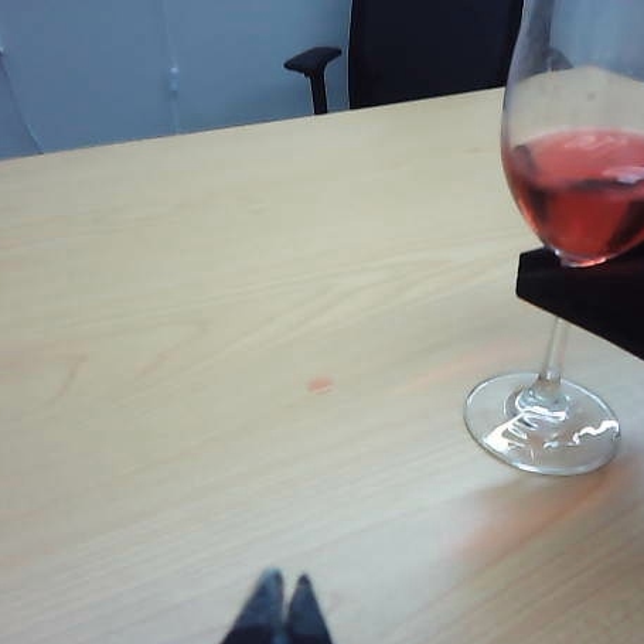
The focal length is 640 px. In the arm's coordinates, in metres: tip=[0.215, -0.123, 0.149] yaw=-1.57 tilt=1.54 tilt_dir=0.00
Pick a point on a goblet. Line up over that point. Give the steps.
Goblet: pixel (599, 184)
Going straight down, the gripper lands: below the image
Offset right in the image ≈ 0.086 m
Offset up in the image ≈ 0.135 m
Image right, in the arm's axes = (cos(yaw), sin(yaw)) = (cos(-1.57), sin(-1.57)) = (0.001, -1.000)
Image up, in the arm's axes = (-sin(yaw), cos(yaw)) = (1.000, 0.001)
Move = offset right × image right + offset up × image up = 0.086 × (0.001, -1.000) + 0.135 × (1.000, 0.001) = (0.135, -0.086) m
Goal = tip + move = (0.215, -0.123) + (0.135, -0.086) = (0.350, -0.209) m
Length of the move = √(0.135² + (-0.086)²) = 0.160 m
Lined up already (within 0.02 m)? 0.160 ≥ 0.02, so no
